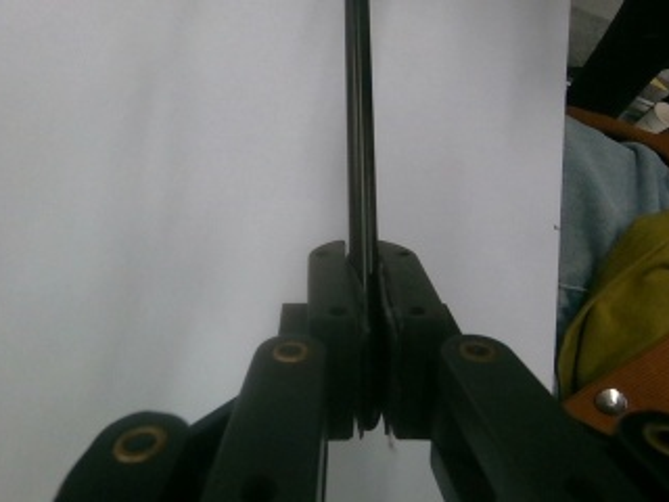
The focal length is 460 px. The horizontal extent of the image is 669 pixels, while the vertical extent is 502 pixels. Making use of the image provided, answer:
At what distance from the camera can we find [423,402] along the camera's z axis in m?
0.077

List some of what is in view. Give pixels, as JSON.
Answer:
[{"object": "shaft", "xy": [358, 126]}]

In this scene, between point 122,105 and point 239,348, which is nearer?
point 239,348

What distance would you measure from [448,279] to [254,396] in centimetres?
14.0

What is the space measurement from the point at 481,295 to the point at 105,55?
0.187 metres

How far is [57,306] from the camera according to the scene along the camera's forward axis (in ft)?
0.476

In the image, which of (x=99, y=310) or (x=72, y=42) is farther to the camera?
(x=72, y=42)

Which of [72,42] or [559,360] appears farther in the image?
[559,360]

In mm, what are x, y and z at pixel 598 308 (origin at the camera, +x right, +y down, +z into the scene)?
(154, 34, 269)

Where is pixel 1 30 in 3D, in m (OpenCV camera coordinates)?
(-0.135, -0.089, 0.177)

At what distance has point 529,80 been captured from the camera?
0.248m

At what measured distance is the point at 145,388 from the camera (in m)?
0.143

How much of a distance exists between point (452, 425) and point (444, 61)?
8.41 inches

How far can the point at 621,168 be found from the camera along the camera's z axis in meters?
0.325

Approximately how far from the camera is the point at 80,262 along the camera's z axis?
0.499ft

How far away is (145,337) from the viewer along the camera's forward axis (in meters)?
0.149

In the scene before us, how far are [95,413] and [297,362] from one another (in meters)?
0.102

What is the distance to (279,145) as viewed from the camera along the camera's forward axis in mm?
192
